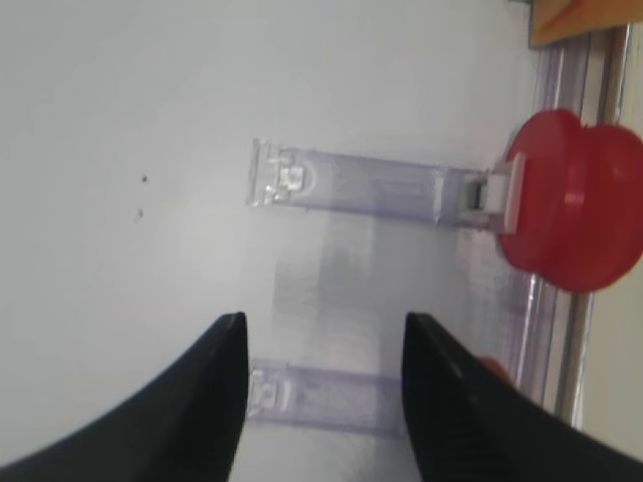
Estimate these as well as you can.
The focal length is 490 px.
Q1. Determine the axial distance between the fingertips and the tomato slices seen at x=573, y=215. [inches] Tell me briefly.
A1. I'd say 4.0 inches.

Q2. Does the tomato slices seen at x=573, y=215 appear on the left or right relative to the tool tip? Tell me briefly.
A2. Easy: right.

